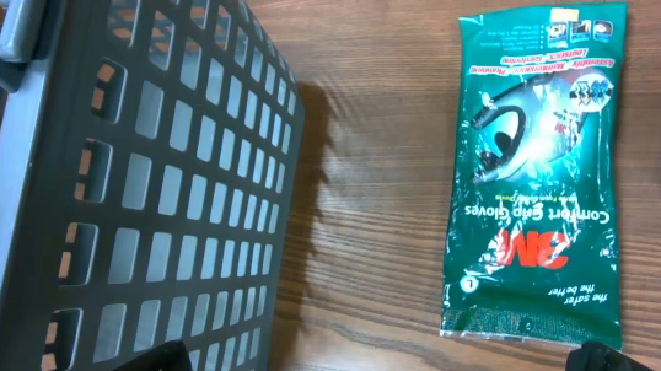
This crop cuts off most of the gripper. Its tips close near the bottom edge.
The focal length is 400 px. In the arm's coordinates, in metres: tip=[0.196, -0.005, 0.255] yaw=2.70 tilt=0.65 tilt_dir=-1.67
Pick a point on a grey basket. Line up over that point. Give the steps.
Grey basket: pixel (151, 129)
Going straight down, the gripper lands at: (458, 304)
Error right in the image: about -0.134 m
Error up in the image: about 0.092 m
Image right, in the arm's axes = (cos(yaw), sin(yaw)) = (cos(2.70), sin(2.70)) = (-0.904, 0.427)
Image up, in the arm's axes = (-sin(yaw), cos(yaw)) = (-0.427, -0.904)
Move = error right * image right + error up * image up = -0.134 * (-0.904, 0.427) + 0.092 * (-0.427, -0.904) = (0.082, -0.140) m
New position = tip + move = (0.196, -0.005) + (0.082, -0.140) = (0.278, -0.145) m
Length of the move = sqrt(0.082^2 + (-0.140)^2) = 0.162 m
Lined up already (within 0.02 m)? 0.162 >= 0.02, so no
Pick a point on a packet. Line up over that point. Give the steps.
Packet: pixel (533, 243)
Going straight down, the gripper lands at: (458, 304)
Error right in the image: about 0.063 m
Error up in the image: about 0.051 m
Image right, in the arm's axes = (cos(yaw), sin(yaw)) = (cos(2.70), sin(2.70)) = (-0.904, 0.427)
Image up, in the arm's axes = (-sin(yaw), cos(yaw)) = (-0.427, -0.904)
Move = error right * image right + error up * image up = 0.063 * (-0.904, 0.427) + 0.051 * (-0.427, -0.904) = (-0.079, -0.019) m
New position = tip + move = (0.196, -0.005) + (-0.079, -0.019) = (0.117, -0.024) m
Length of the move = sqrt((-0.079)^2 + (-0.019)^2) = 0.081 m
Lined up already (within 0.02 m)? 0.081 >= 0.02, so no
